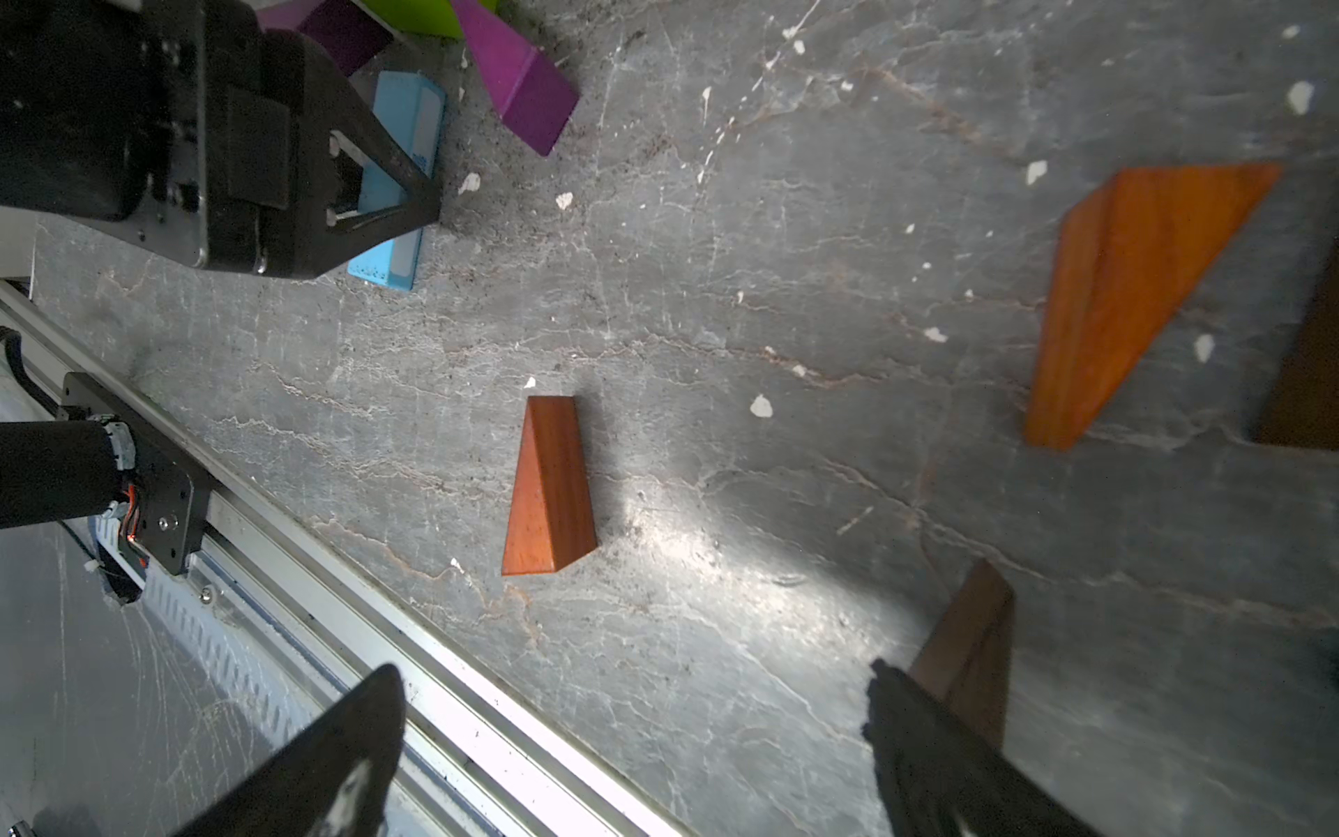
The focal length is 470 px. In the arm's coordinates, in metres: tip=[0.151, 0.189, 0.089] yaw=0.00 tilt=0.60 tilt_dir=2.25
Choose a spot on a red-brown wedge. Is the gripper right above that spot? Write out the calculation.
Red-brown wedge: pixel (551, 493)
Going straight down, the gripper lands at: (738, 569)
Error right in the picture ≈ -0.062 m
Error up in the picture ≈ 0.025 m
Picture right, in the arm's axes = (cos(yaw), sin(yaw)) = (cos(0.00), sin(0.00)) = (1.000, 0.000)
Picture up, in the arm's axes = (-sin(yaw), cos(yaw)) = (0.000, 1.000)
Move = error right × picture right + error up × picture up = -0.062 × (1.000, 0.000) + 0.025 × (0.000, 1.000) = (-0.062, 0.025) m
Goal = tip + move = (0.151, 0.189) + (-0.062, 0.025) = (0.089, 0.214) m
Distance to move = √((-0.062)² + 0.025²) = 0.067 m
Lined up (within 0.02 m)? 0.067 ≥ 0.02, so no
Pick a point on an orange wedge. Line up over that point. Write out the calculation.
Orange wedge: pixel (1138, 289)
Going straight down, the gripper lands at: (738, 569)
Error right in the picture ≈ 0.094 m
Error up in the picture ≈ 0.077 m
Picture right, in the arm's axes = (cos(yaw), sin(yaw)) = (cos(0.00), sin(0.00)) = (1.000, 0.000)
Picture up, in the arm's axes = (-sin(yaw), cos(yaw)) = (0.000, 1.000)
Move = error right × picture right + error up × picture up = 0.094 × (1.000, 0.000) + 0.077 × (0.000, 1.000) = (0.094, 0.077) m
Goal = tip + move = (0.151, 0.189) + (0.094, 0.077) = (0.245, 0.266) m
Distance to move = √(0.094² + 0.077²) = 0.122 m
Already lined up (within 0.02 m)? 0.122 ≥ 0.02, so no
